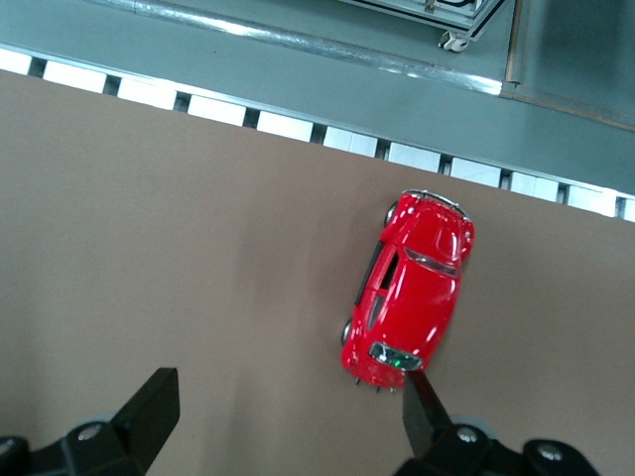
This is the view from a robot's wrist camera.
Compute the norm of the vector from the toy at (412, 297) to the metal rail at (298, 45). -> about 98.3 centimeters
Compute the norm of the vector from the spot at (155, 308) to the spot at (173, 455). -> about 7.7 centimeters
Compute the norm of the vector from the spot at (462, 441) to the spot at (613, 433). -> about 19.8 centimeters
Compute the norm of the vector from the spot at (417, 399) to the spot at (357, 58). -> about 103.9 centimeters
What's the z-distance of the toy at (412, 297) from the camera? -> about 18.3 centimeters
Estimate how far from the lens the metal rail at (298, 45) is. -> about 99.9 centimeters
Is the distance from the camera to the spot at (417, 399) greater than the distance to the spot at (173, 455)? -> no
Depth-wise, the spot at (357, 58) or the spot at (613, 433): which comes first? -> the spot at (613, 433)
